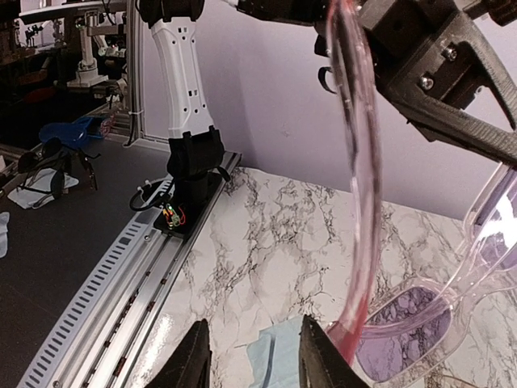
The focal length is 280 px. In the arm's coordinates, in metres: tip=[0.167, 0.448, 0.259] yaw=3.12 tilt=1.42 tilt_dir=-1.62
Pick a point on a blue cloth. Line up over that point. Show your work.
Blue cloth: pixel (273, 353)
Spot straight below the gripper: below the image
Offset right in the image ≈ 0.061 m
Offset up in the image ≈ 0.091 m
Image right, in the arm's axes = (cos(yaw), sin(yaw)) = (cos(3.12), sin(3.12)) = (-1.000, 0.022)
Image up, in the arm's axes = (-sin(yaw), cos(yaw)) = (-0.022, -1.000)
Move = offset right · image right + offset up · image up = 0.061 · (-1.000, 0.022) + 0.091 · (-0.022, -1.000) = (-0.063, -0.090) m
New position = tip + move = (0.167, 0.448) + (-0.063, -0.090) = (0.104, 0.358) m
Length of the move = √((-0.063)² + (-0.090)²) = 0.110 m
Lined up to begin with (within 0.02 m)? 0.110 ≥ 0.02, so no
